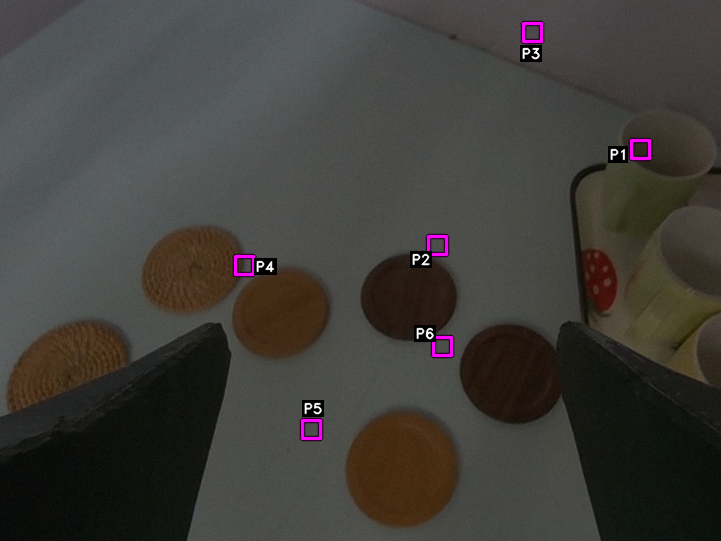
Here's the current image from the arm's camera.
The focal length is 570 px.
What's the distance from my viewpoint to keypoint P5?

~48.4 centimeters

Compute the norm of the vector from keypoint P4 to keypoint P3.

~43.0 centimeters

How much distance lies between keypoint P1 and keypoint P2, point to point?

~20.8 centimeters

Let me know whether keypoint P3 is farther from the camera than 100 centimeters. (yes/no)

no

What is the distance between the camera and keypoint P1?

~50.5 centimeters

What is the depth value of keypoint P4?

~57.3 centimeters

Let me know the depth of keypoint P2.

~56.4 centimeters

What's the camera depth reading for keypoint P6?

~51.0 centimeters

